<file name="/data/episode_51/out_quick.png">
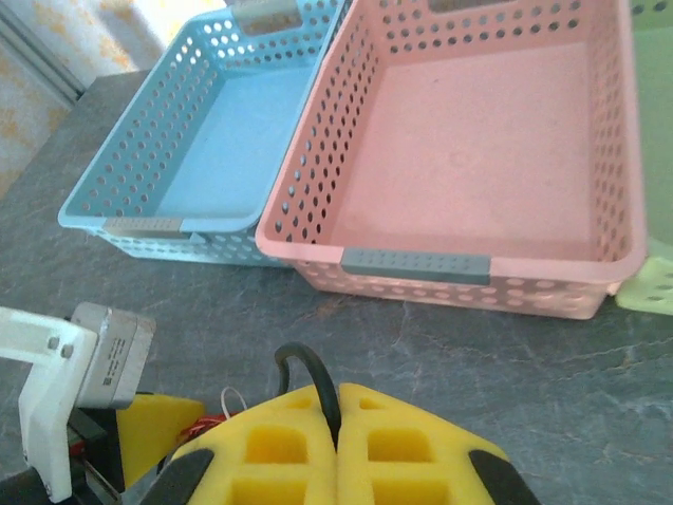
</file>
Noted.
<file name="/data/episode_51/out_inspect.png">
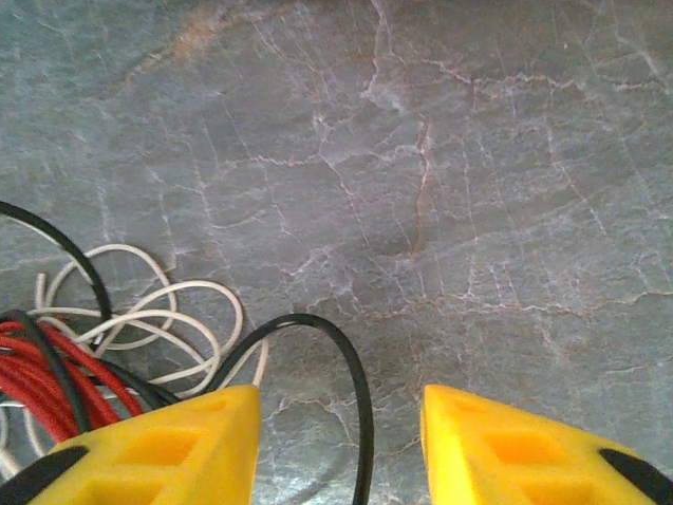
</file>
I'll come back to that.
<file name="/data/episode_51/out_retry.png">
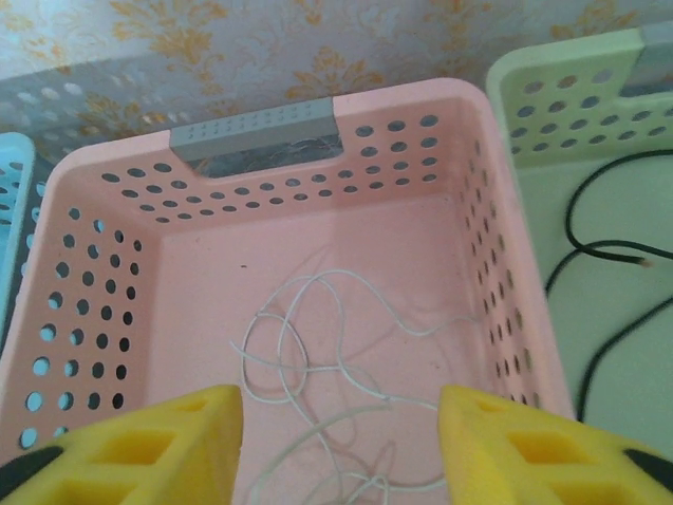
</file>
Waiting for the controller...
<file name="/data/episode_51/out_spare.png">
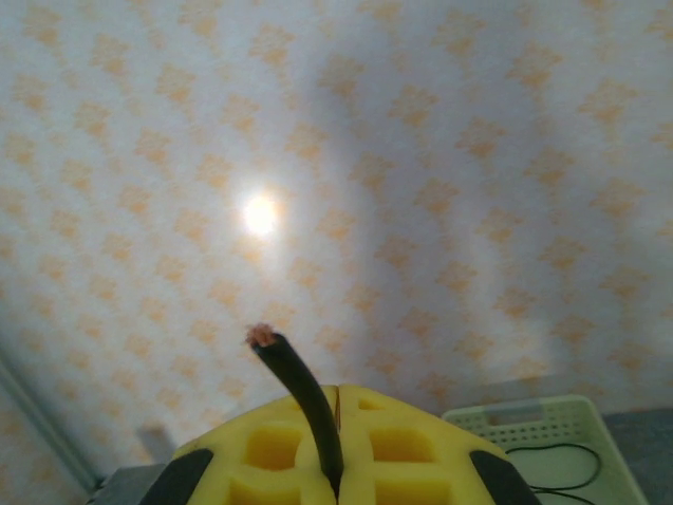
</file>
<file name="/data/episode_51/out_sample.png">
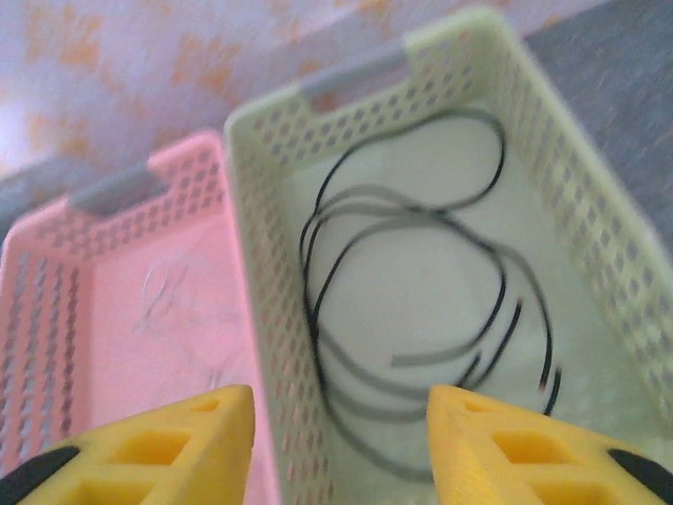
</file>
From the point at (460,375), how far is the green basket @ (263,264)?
15.0 centimetres

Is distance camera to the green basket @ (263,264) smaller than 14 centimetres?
nope

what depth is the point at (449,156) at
33.2 centimetres

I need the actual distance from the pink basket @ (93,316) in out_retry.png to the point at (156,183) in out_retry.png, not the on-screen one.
7.6 centimetres

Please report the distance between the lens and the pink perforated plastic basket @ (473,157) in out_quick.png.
33.9 centimetres

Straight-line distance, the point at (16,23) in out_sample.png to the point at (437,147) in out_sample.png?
30.7 centimetres

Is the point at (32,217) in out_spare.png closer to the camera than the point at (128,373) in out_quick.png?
nope

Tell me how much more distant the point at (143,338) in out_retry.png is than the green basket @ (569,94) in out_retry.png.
5.4 centimetres

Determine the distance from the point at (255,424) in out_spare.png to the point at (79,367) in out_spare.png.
89.3 centimetres

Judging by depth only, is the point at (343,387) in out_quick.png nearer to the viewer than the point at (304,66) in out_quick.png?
yep

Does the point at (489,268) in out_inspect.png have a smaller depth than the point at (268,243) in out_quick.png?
yep

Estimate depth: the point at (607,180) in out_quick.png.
24.0 centimetres

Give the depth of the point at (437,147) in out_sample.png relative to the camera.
33.8 centimetres

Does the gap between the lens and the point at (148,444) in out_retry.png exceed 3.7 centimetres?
yep

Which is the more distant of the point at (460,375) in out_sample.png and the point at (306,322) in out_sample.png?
the point at (306,322) in out_sample.png

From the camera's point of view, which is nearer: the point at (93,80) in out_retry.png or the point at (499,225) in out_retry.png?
the point at (499,225) in out_retry.png

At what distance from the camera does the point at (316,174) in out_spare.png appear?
56.3 centimetres

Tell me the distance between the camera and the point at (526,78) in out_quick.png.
36.5 centimetres

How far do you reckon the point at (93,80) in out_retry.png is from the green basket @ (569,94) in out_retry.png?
25.3 centimetres

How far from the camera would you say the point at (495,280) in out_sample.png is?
28.5 centimetres

